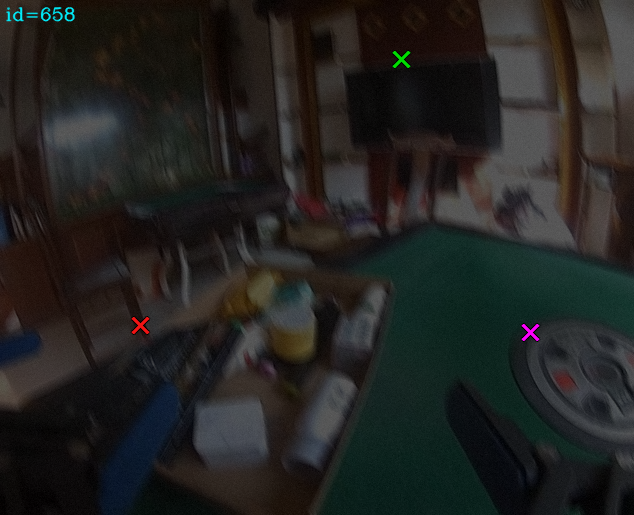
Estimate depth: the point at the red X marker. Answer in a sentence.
It's 155.5 cm away.
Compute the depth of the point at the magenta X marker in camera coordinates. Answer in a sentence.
It's about 30.6 cm away.
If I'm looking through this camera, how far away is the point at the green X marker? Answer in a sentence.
It's roughly 213.8 cm from the lens.
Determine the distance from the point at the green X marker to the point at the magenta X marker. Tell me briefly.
About 250.5 cm.
